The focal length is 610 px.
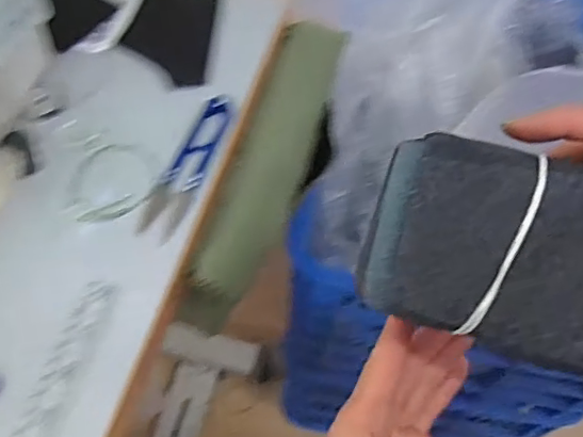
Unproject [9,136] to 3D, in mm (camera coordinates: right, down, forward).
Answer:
(-195, -56, 423)

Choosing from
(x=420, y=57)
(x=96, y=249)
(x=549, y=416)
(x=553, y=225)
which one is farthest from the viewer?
(x=549, y=416)

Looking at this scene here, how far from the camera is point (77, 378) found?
348 millimetres

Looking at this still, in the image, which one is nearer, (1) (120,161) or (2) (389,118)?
(1) (120,161)

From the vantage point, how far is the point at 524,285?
220mm

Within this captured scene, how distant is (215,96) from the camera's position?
1.474 ft

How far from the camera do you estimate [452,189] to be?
21.8 centimetres

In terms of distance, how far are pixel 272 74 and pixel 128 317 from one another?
0.224m

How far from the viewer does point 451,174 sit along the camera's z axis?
21.8 cm

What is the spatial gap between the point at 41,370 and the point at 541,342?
0.886 ft

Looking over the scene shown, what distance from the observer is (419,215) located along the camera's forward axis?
22.1cm

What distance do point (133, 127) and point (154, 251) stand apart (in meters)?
0.101

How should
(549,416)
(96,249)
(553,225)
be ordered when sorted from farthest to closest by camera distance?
(549,416) → (96,249) → (553,225)

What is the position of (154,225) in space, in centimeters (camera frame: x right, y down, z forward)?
(-9.0, 0.5, 39.9)

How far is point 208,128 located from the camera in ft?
1.431

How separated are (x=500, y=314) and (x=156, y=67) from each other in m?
0.334

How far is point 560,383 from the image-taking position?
2.284 ft

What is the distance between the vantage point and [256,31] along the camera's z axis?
48.9cm

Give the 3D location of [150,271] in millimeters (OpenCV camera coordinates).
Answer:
(-88, 33, 382)

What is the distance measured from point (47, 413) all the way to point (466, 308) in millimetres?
241

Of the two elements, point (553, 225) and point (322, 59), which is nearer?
point (553, 225)

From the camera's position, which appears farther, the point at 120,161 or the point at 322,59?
the point at 322,59

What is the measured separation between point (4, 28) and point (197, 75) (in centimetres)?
13.6
